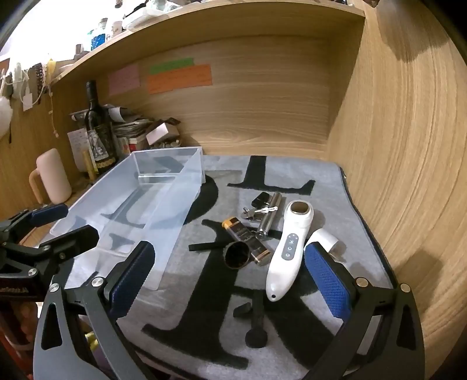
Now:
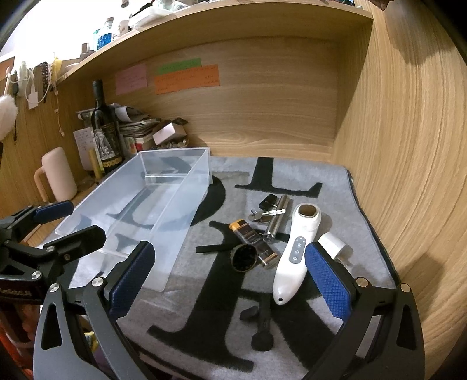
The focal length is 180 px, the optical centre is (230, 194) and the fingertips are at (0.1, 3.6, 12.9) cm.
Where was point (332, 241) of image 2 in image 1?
[325, 237]
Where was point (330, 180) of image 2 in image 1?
[323, 177]
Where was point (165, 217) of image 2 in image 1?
[158, 216]
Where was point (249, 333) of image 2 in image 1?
[243, 330]
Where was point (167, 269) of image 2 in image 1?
[161, 267]
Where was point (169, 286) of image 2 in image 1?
[162, 284]
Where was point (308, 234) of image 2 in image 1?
[300, 231]
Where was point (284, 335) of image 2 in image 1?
[278, 331]
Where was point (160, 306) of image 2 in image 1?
[153, 304]
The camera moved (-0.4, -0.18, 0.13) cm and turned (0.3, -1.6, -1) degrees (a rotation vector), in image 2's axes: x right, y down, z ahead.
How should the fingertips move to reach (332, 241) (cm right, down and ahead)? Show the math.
In image 1: (325, 237)
Lens distortion: too large to triangulate
Depth by eye ≈ 16.6 cm
Right of the camera ≈ 11.0 cm
Down from the camera ≈ 5.1 cm
From the fingertips = (right, down, depth) - fingertips = (11.0, 5.1, 16.6) - (0.1, 3.6, 12.9) = (10.9, 1.5, 3.7) cm
Between the fingers? no
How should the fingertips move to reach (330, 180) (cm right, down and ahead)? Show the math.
In image 1: (323, 177)
Lens distortion: too large to triangulate
Depth by eye ≈ 30.4 cm
Right of the camera ≈ 19.0 cm
Down from the camera ≈ -2.6 cm
From the fingertips = (right, down, depth) - fingertips = (19.0, -2.6, 30.4) - (0.1, 3.6, 12.9) = (18.9, -6.2, 17.5) cm
Between the fingers? no
